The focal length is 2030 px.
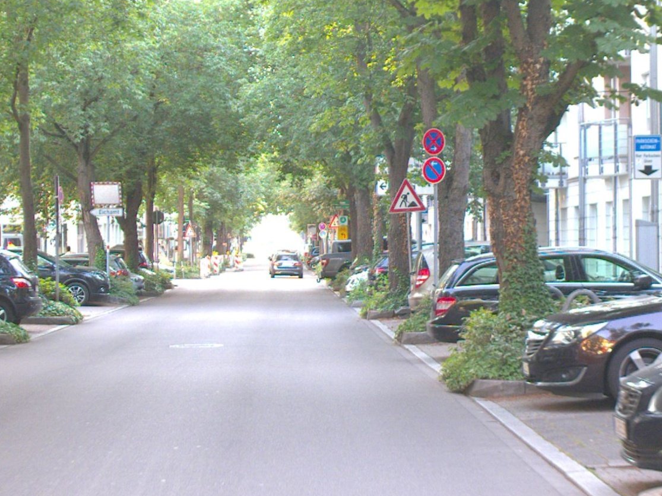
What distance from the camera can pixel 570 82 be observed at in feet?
70.1

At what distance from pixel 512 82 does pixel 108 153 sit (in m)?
41.0

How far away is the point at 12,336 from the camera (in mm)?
34889

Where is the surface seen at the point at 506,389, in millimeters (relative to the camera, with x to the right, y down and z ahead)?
(1767, 1416, 20478)

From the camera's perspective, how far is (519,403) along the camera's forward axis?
64.5ft

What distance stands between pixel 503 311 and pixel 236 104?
40.0 meters

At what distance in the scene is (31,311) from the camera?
132ft

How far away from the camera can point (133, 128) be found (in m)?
61.5

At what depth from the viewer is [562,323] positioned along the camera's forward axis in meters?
18.6

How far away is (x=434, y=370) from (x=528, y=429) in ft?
26.6

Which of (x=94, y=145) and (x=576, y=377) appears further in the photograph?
(x=94, y=145)

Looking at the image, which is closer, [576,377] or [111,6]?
[576,377]

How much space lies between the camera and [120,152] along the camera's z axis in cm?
6229

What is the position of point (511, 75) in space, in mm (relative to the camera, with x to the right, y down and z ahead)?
(1941, -1845, 21907)

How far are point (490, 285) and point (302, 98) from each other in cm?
3171

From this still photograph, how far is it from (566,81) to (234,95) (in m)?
46.3

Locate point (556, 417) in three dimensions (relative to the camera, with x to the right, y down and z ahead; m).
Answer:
(2.00, 1.49, 18.10)

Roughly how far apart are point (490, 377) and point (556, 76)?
3273 millimetres

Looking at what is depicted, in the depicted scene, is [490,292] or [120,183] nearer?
[490,292]

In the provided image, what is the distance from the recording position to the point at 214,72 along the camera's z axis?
202 feet

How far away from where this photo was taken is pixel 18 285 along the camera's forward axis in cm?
4021

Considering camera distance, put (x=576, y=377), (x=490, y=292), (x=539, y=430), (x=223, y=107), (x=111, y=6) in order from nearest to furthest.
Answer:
(x=539, y=430), (x=576, y=377), (x=490, y=292), (x=111, y=6), (x=223, y=107)

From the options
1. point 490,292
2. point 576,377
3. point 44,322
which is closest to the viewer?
point 576,377
